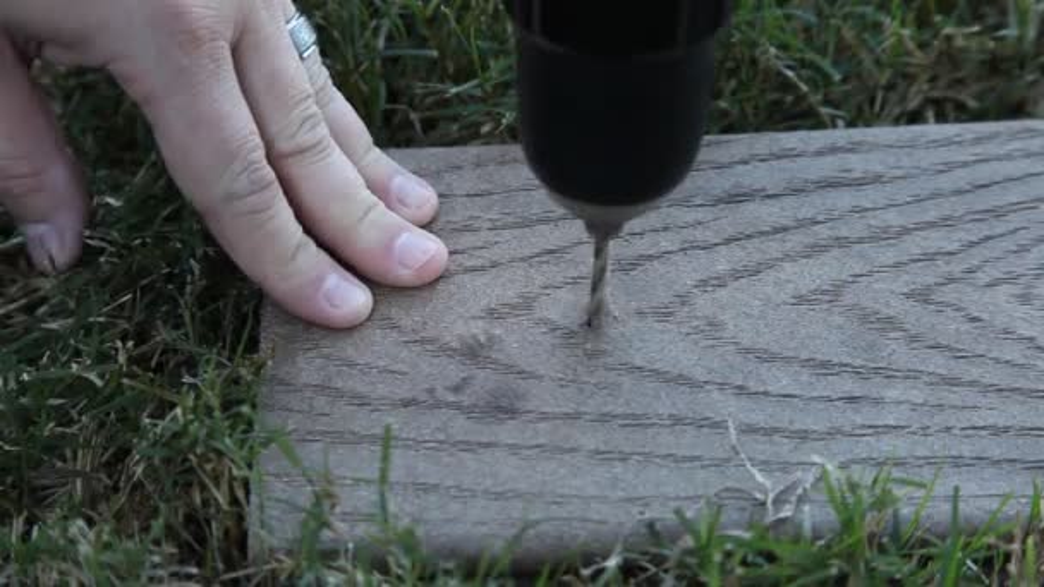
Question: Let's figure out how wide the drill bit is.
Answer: 0.2 inches

